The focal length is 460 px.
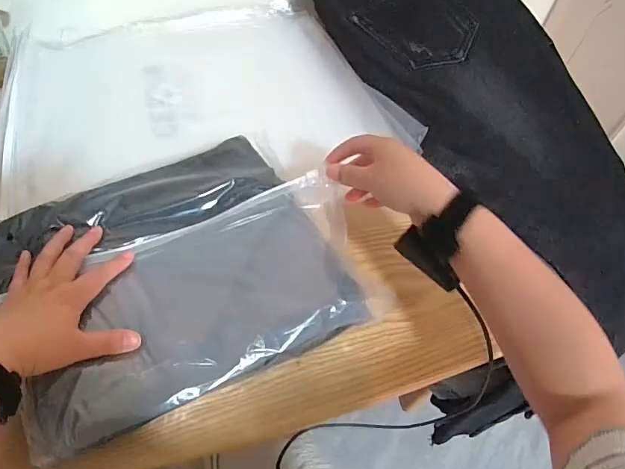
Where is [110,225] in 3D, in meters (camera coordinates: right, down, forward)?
(-0.187, -0.013, 0.402)

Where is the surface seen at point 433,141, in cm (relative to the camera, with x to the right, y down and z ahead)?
(14.5, -11.3, 52.5)

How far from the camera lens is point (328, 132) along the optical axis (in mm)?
552

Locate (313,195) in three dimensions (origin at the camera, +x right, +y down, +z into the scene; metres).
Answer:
(0.001, -0.037, 0.444)

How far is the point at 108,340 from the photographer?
32.4 cm

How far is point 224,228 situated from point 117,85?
0.948 ft

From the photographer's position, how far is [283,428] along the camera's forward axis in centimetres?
37.5

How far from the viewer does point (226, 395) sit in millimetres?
372

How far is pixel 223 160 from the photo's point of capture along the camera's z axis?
0.461m

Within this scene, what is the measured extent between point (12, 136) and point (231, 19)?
1.224ft

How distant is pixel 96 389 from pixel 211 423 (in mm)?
104

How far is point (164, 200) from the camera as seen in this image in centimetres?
42.1

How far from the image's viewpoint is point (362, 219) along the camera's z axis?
47.9cm

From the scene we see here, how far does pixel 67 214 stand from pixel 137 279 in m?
0.102

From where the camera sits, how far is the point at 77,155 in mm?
476

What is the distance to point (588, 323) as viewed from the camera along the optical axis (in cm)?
30.5
